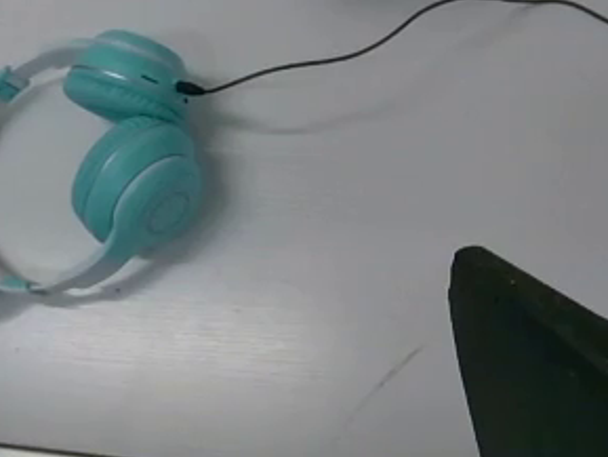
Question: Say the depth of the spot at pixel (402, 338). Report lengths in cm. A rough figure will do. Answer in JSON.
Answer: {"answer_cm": 52}

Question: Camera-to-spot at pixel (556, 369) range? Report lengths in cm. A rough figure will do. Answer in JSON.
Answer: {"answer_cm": 10}

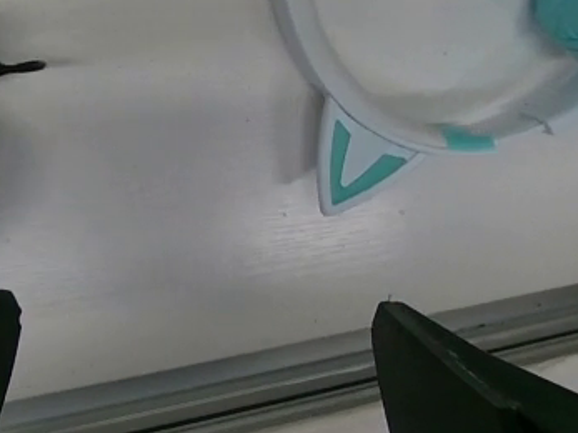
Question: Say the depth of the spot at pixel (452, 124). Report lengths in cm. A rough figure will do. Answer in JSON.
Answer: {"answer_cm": 33}

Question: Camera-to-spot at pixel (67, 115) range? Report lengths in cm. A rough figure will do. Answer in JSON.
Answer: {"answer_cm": 26}

